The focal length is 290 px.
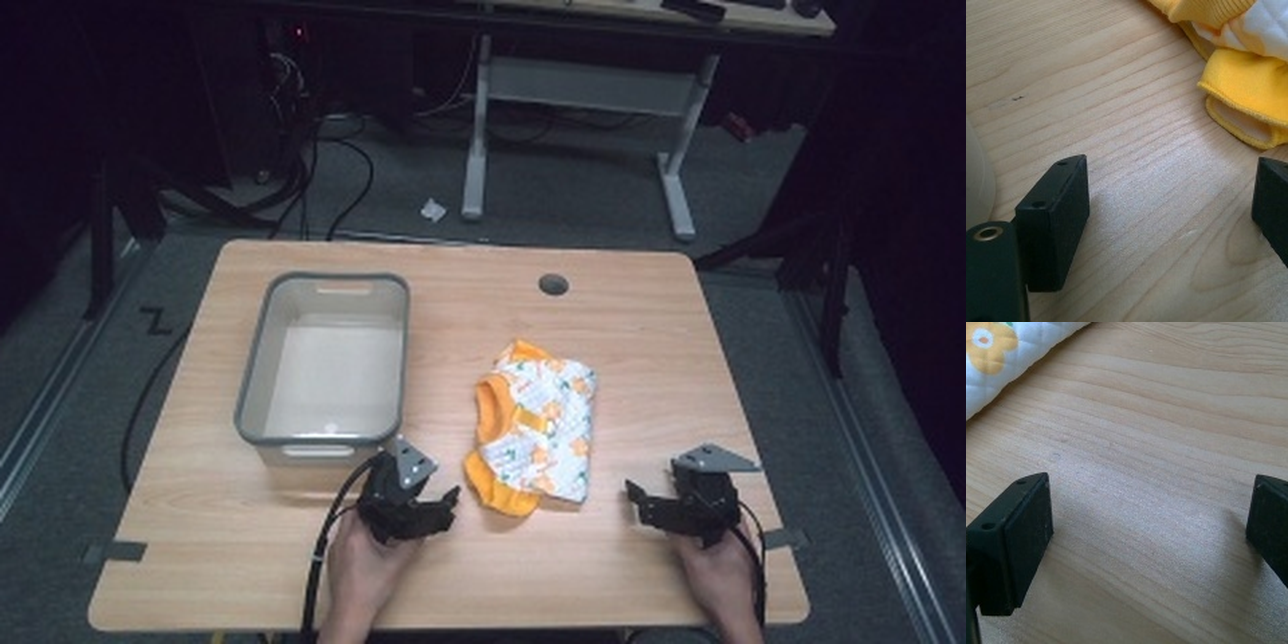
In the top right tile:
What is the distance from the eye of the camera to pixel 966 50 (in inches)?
6.04

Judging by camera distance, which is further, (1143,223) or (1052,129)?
(1052,129)

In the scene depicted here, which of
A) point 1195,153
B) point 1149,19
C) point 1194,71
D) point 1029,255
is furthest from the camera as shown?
point 1149,19

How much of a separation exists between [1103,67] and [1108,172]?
58 mm

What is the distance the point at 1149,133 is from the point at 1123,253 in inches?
1.98

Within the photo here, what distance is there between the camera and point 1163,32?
0.510 ft

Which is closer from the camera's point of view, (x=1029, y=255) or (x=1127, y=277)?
(x=1029, y=255)

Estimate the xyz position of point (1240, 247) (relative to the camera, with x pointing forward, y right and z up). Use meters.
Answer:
(0.099, 0.040, -0.030)

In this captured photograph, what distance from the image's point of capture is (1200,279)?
0.312ft

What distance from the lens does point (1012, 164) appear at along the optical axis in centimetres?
11.9

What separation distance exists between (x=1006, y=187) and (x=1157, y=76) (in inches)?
3.27

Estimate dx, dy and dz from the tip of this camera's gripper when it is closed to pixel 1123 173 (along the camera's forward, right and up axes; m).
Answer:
(0.003, -0.018, 0.001)

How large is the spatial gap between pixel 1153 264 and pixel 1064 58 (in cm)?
10.9

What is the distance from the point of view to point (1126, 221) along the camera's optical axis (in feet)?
0.346

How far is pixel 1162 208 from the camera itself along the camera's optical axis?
0.352ft

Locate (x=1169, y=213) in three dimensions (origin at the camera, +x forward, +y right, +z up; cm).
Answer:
(10.6, 1.6, -1.9)

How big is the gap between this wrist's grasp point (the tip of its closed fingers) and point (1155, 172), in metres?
0.006

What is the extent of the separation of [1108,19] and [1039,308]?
14.5cm

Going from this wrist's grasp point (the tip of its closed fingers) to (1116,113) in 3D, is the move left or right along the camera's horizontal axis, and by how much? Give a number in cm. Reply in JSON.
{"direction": "left", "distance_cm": 2.1}

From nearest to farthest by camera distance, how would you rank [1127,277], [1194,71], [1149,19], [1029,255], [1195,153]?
[1029,255]
[1127,277]
[1195,153]
[1194,71]
[1149,19]

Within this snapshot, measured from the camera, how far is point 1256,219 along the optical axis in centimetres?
10.2

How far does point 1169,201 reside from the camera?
0.356 ft

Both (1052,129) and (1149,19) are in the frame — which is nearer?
(1052,129)

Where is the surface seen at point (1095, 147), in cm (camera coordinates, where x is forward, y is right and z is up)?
(12.2, -1.3, 0.6)

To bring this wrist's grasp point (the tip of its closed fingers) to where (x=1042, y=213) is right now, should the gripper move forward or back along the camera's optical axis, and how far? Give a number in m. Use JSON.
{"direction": "back", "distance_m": 0.047}

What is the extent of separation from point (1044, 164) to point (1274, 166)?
8.4 centimetres

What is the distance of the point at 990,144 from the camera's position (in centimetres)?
12.4
